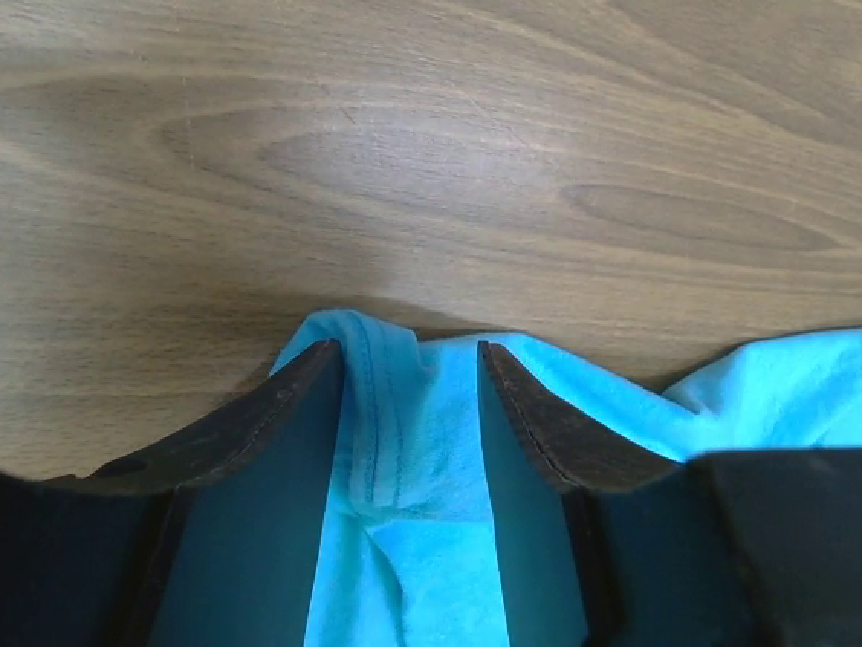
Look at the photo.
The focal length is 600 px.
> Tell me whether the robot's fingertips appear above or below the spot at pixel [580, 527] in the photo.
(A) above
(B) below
A
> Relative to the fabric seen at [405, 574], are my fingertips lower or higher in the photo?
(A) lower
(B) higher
B
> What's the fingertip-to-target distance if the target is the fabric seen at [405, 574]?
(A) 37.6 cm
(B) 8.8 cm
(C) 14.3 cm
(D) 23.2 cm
B
